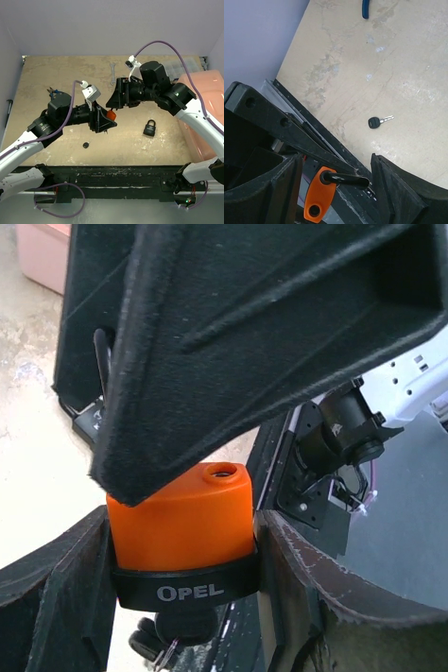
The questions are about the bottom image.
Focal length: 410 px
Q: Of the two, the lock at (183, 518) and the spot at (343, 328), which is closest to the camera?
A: the spot at (343, 328)
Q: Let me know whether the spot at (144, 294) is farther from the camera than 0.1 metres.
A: no
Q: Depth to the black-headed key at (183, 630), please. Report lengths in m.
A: ~0.125 metres
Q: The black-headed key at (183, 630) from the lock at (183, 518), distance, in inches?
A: ~1.5 inches
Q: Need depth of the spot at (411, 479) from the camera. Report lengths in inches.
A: ~25.8 inches
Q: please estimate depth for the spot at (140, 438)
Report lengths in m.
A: ~0.083 metres
